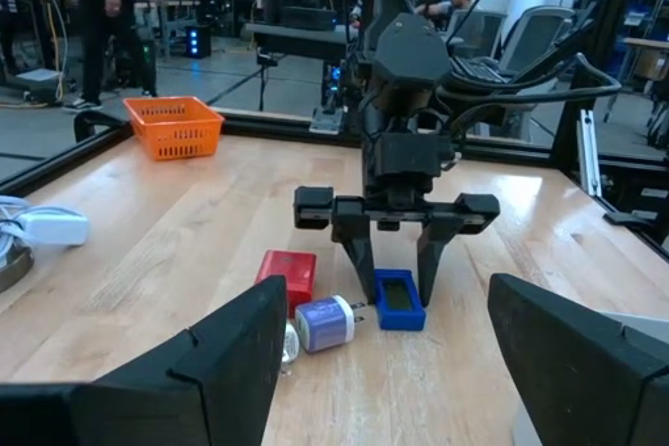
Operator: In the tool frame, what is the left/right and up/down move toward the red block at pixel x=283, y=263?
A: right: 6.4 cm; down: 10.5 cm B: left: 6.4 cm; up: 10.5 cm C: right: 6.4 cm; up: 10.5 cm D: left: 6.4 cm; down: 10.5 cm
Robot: D
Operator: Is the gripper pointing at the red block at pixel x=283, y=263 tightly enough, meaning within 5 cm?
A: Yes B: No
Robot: B
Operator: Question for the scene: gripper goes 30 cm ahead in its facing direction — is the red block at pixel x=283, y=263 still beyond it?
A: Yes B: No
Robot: B
